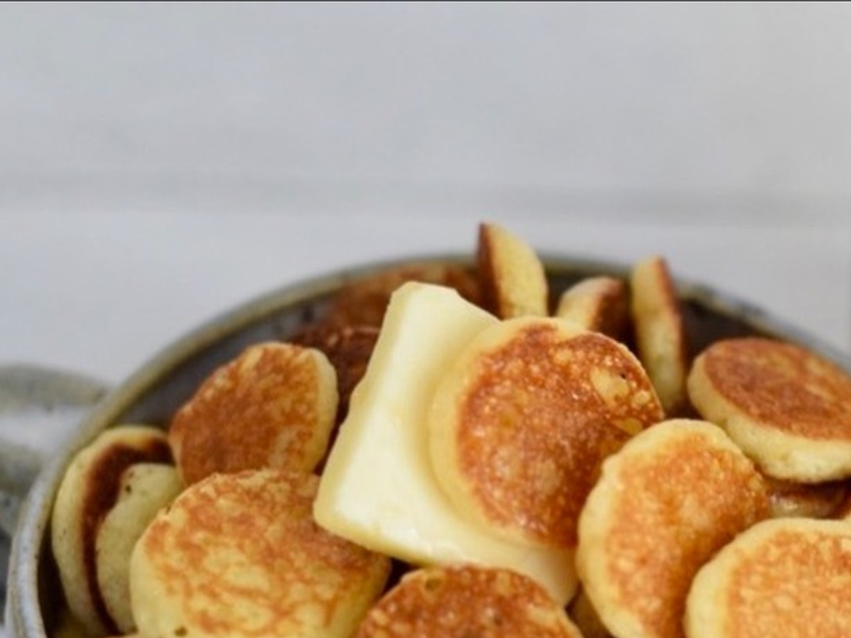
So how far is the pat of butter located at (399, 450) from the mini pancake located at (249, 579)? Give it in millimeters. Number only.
24
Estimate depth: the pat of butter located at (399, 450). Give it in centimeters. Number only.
33
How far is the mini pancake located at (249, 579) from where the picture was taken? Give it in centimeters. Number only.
32
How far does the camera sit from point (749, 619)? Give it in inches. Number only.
13
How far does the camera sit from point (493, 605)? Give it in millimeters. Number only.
317
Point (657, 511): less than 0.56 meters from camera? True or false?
True
